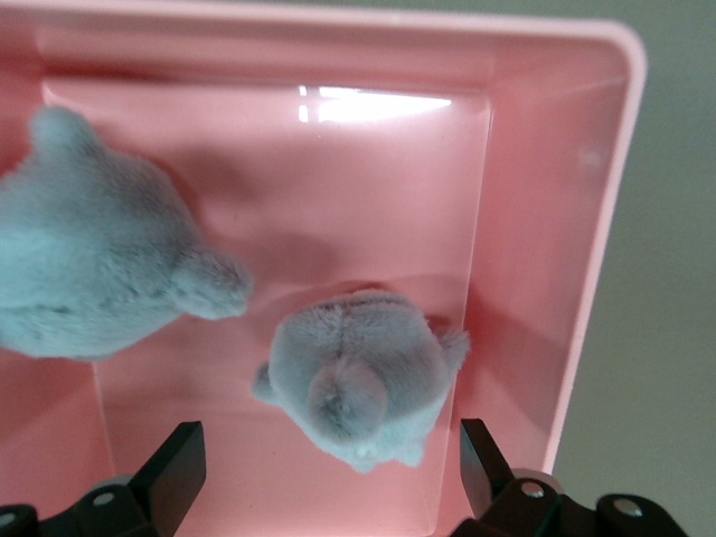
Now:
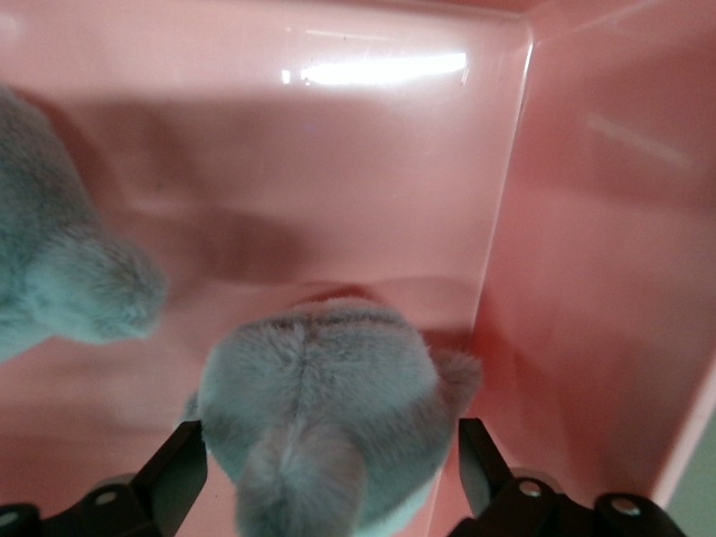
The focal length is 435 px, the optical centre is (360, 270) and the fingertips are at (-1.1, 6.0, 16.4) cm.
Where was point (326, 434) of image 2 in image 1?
[360, 366]
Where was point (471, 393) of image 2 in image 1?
[461, 354]
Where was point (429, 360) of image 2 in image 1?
[428, 329]
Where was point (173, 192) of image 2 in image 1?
[245, 221]
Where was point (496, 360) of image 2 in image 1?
[480, 333]
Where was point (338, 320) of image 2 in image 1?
[364, 302]
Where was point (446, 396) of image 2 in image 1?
[442, 354]
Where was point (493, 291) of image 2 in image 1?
[477, 284]
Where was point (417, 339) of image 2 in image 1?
[419, 313]
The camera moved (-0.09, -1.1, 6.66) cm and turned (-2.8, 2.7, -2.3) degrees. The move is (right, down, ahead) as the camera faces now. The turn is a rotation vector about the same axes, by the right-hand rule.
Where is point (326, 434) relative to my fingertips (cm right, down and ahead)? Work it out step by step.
Match in image 1: (360, 366)
Lens distortion: small
Corrected for the turn = (360, 366) rotated by (2.8, -2.7, 2.3) degrees = (336, 344)
Parallax in y = 344 − 434 = -90 px
Pixels from centre = 344 − 270 = 74 px
Depth = (focal length × move down − pixels from centre × move ahead) ÷ parallax = (435 × (-1.1) − 74 × 6.66) ÷ (-90) = (-478.5 − 492.84) ÷ (-90) = -971.34 ÷ (-90) = 10.8 cm
Right of the camera = (x − centre x) × depth ÷ focal length = (326 − 360) × 10.8 ÷ 435 = -0.8 cm
Down from the camera = (y − centre y) × depth ÷ focal length = (434 − 270) × 10.8 ÷ 435 = 4.1 cm
From the fingertips = (right, down, depth) − fingertips = (-0.8, 4.1, 10.8) − (-1.1, 6.0, 16.4) = (0.3, -1.9, -5.6) cm
Between the fingers? no
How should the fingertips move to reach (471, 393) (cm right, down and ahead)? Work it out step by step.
Match in image 1: (461, 354)
Lens distortion: small
Corrected for the turn = (461, 354) rotated by (2.8, -2.7, 2.3) degrees = (436, 335)
Parallax in y = 335 − 393 = -58 px
Pixels from centre = 335 − 270 = 65 px
Depth = (focal length × move down − pixels from centre × move ahead) ÷ parallax = (435 × (-1.1) − 65 × 6.66) ÷ (-58) = (-478.5 − 432.9) ÷ (-58) = -911.4 ÷ (-58) = 15.7 cm
Right of the camera = (x − centre x) × depth ÷ focal length = (471 − 360) × 15.7 ÷ 435 = 4.0 cm
Down from the camera = (y − centre y) × depth ÷ focal length = (393 − 270) × 15.7 ÷ 435 = 4.4 cm
From the fingertips = (right, down, depth) − fingertips = (4.0, 4.4, 15.7) − (-1.1, 6.0, 16.4) = (5.1, -1.6, -0.7) cm
Between the fingers? no
